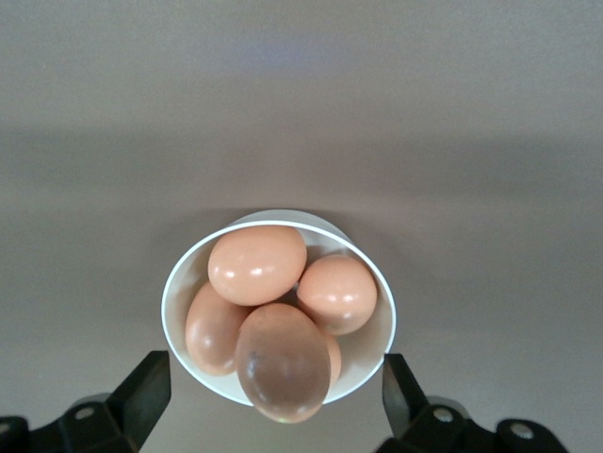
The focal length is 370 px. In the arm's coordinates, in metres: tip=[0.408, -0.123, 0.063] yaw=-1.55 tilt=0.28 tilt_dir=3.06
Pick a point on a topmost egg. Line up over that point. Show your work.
Topmost egg: pixel (284, 360)
Where the gripper would land: (279, 360)
Error right in the picture ≈ 0.002 m
Error up in the picture ≈ 0.006 m
Picture right, in the arm's axes = (cos(yaw), sin(yaw)) = (cos(-1.55), sin(-1.55)) = (0.021, -1.000)
Picture up, in the arm's axes = (-sin(yaw), cos(yaw)) = (1.000, 0.021)
Move = error right × picture right + error up × picture up = 0.002 × (0.021, -1.000) + 0.006 × (1.000, 0.021) = (0.006, -0.002) m
New position = tip + move = (0.408, -0.123) + (0.006, -0.002) = (0.414, -0.125) m
Length of the move = √(0.006² + (-0.002)²) = 0.006 m
Lined up already (within 0.02 m)? 0.006 < 0.02, so yes
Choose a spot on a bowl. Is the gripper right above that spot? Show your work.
Bowl: pixel (369, 354)
Where the gripper would land: (279, 360)
Error right in the picture ≈ 0.046 m
Error up in the picture ≈ -0.021 m
Picture right, in the arm's axes = (cos(yaw), sin(yaw)) = (cos(-1.55), sin(-1.55)) = (0.021, -1.000)
Picture up, in the arm's axes = (-sin(yaw), cos(yaw)) = (1.000, 0.021)
Move = error right × picture right + error up × picture up = 0.046 × (0.021, -1.000) + (-0.021) × (1.000, 0.021) = (-0.020, -0.046) m
New position = tip + move = (0.408, -0.123) + (-0.020, -0.046) = (0.388, -0.169) m
Length of the move = √((-0.020)² + (-0.046)²) = 0.050 m
Lined up (within 0.02 m)? 0.050 ≥ 0.02, so no
